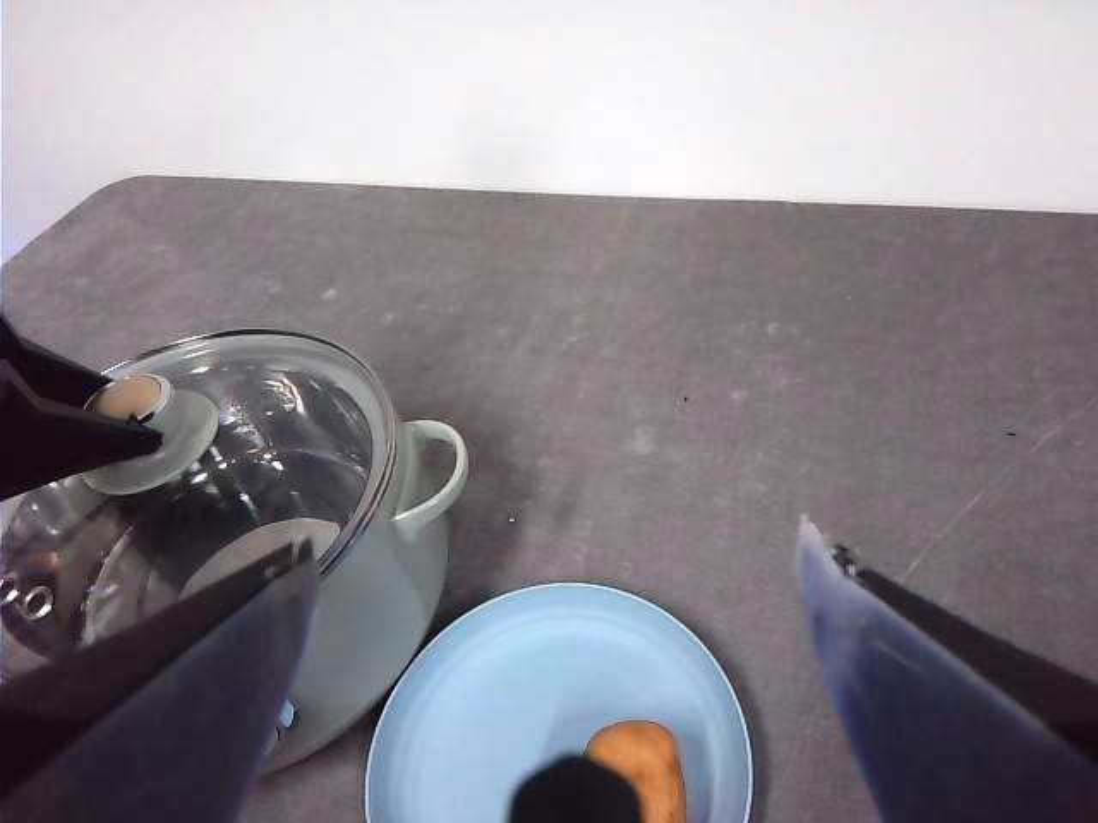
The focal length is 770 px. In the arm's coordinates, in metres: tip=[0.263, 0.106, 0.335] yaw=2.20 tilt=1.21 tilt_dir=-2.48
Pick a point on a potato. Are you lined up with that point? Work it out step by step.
Potato: pixel (639, 767)
Going straight down, the gripper lands: below the image
Offset right in the image ≈ 0.014 m
Offset up in the image ≈ 0.077 m
Image right, in the arm's axes = (cos(yaw), sin(yaw)) = (cos(2.20), sin(2.20)) = (-0.589, 0.808)
Image up, in the arm's axes = (-sin(yaw), cos(yaw)) = (-0.808, -0.589)
Move = offset right × image right + offset up × image up = 0.014 × (-0.589, 0.808) + 0.077 × (-0.808, -0.589) = (-0.070, -0.034) m
Goal = tip + move = (0.263, 0.106) + (-0.070, -0.034) = (0.193, 0.072) m
Length of the move = √((-0.070)² + (-0.034)²) = 0.078 m
Lined up (within 0.02 m)? 0.078 ≥ 0.02, so no
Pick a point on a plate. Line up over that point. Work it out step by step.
Plate: pixel (515, 684)
Going straight down, the gripper lands: below the image
Offset right in the image ≈ -0.054 m
Offset up in the image ≈ 0.148 m
Image right, in the arm's axes = (cos(yaw), sin(yaw)) = (cos(2.20), sin(2.20)) = (-0.589, 0.808)
Image up, in the arm's axes = (-sin(yaw), cos(yaw)) = (-0.808, -0.589)
Move = offset right × image right + offset up × image up = -0.054 × (-0.589, 0.808) + 0.148 × (-0.808, -0.589) = (-0.088, -0.131) m
Goal = tip + move = (0.263, 0.106) + (-0.088, -0.131) = (0.175, -0.025) m
Length of the move = √((-0.088)² + (-0.131)²) = 0.158 m
Lined up to begin with (within 0.02 m)? 0.158 ≥ 0.02, so no
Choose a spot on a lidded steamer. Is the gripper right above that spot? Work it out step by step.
Lidded steamer: pixel (386, 602)
Going straight down, the gripper lands: below the image
Offset right in the image ≈ -0.115 m
Offset up in the image ≈ 0.158 m
Image right, in the arm's axes = (cos(yaw), sin(yaw)) = (cos(2.20), sin(2.20)) = (-0.589, 0.808)
Image up, in the arm's axes = (-sin(yaw), cos(yaw)) = (-0.808, -0.589)
Move = offset right × image right + offset up × image up = -0.115 × (-0.589, 0.808) + 0.158 × (-0.808, -0.589) = (-0.060, -0.186) m
Goal = tip + move = (0.263, 0.106) + (-0.060, -0.186) = (0.203, -0.080) m
Length of the move = √((-0.060)² + (-0.186)²) = 0.195 m
Lined up (within 0.02 m)? 0.195 ≥ 0.02, so no
